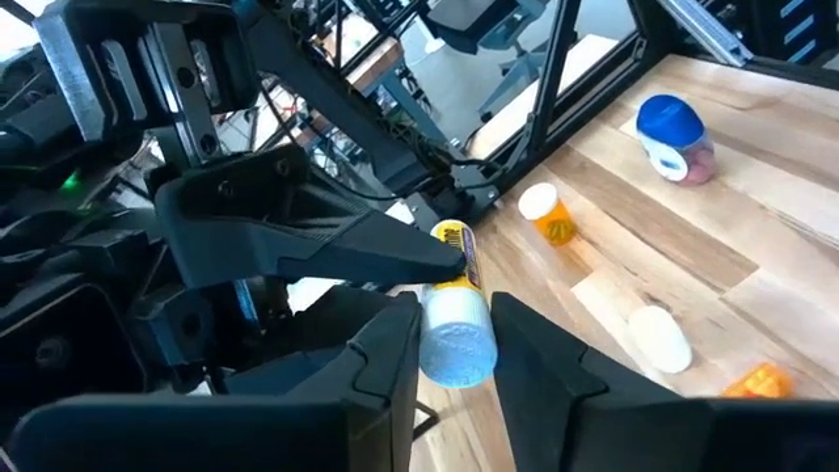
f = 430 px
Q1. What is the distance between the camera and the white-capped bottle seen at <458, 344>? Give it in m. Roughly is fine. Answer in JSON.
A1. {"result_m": 0.10}

